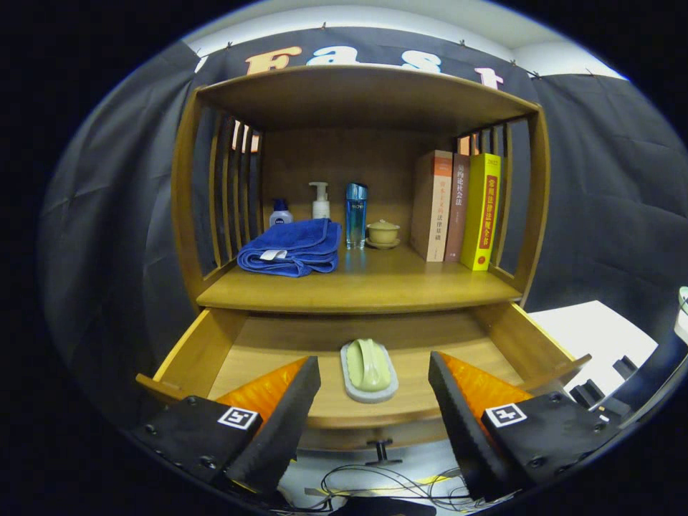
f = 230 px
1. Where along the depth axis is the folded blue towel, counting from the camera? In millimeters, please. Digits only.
434
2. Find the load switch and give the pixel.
No load switch visible.
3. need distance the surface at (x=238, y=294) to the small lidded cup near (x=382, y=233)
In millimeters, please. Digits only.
369
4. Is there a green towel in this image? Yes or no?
No.
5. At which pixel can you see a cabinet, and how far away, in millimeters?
(x=183, y=216), 293 millimeters
